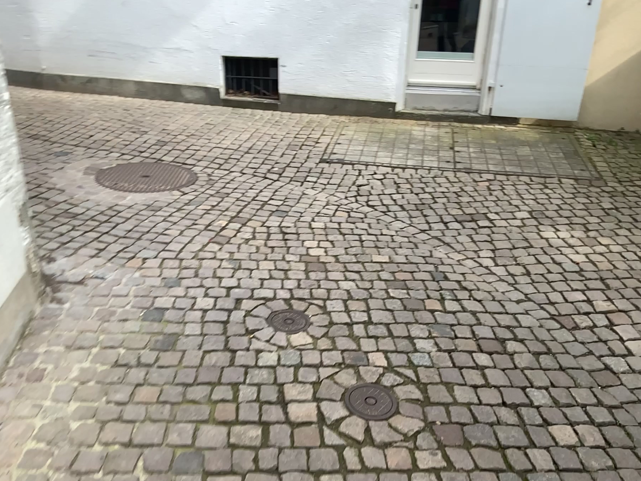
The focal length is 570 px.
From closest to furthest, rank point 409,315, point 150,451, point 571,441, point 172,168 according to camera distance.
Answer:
point 150,451 → point 571,441 → point 409,315 → point 172,168

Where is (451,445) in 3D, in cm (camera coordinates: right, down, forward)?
(44, 69, 191)

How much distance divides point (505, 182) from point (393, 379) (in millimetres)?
2605

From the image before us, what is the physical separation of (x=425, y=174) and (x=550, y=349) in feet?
7.53

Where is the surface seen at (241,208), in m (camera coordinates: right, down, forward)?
(-0.52, -0.21, 3.74)

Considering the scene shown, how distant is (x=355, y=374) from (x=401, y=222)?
162 centimetres

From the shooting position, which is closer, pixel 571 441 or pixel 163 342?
pixel 571 441

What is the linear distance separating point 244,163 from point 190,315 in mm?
2392

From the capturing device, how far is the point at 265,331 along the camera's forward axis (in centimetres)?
245

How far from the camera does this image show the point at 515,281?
3001mm

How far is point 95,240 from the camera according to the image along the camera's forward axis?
3.15m

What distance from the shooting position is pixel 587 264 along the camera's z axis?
3.17 meters

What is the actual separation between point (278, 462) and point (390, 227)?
6.66ft

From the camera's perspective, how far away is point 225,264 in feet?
9.80

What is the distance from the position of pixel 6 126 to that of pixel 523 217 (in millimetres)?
3024

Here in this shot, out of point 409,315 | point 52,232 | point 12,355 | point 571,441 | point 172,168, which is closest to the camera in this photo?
point 571,441

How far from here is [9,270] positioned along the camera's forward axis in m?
2.20

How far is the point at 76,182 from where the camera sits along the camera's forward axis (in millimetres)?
4067

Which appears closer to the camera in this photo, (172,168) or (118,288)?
(118,288)

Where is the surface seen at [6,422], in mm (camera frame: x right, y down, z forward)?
(-1045, 605, 1876)

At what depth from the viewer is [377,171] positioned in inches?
180

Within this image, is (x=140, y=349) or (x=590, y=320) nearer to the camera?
(x=140, y=349)

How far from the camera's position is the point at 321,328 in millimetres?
2494
